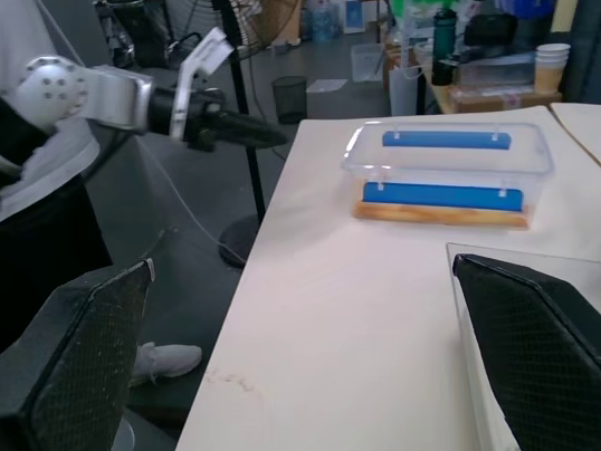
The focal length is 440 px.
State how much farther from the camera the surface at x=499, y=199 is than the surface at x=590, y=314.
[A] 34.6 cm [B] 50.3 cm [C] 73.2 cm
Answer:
[A]
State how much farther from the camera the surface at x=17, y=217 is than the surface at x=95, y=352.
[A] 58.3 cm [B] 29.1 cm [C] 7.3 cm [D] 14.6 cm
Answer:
[A]
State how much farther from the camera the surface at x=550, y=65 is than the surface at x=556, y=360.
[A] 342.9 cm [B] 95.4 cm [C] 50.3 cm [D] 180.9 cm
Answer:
[B]
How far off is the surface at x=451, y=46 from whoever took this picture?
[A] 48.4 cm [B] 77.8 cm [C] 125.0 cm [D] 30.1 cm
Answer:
[C]
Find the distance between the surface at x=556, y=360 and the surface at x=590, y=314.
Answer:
0.9 cm.
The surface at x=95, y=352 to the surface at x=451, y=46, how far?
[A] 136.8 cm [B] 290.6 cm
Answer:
[A]
